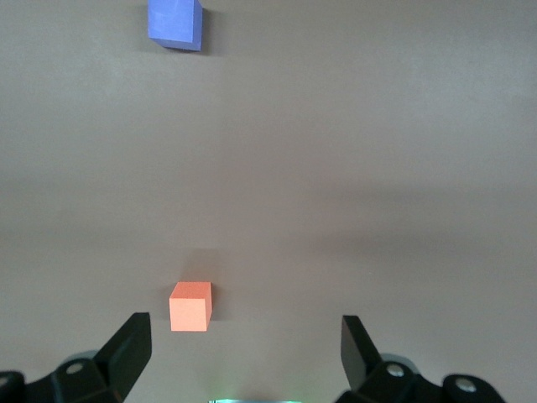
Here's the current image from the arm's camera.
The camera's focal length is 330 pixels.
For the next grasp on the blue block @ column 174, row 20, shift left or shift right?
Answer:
left
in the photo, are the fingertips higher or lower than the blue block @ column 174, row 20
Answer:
lower
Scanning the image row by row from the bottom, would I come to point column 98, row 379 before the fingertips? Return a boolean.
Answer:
true
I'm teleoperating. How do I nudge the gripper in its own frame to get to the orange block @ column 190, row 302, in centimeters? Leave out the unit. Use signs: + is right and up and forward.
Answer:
-11.9, -14.9, 36.2
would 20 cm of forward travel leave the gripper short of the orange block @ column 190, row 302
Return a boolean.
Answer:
true
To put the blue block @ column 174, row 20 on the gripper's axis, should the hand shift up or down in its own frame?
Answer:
up
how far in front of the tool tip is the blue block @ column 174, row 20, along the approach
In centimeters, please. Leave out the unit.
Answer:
29.8
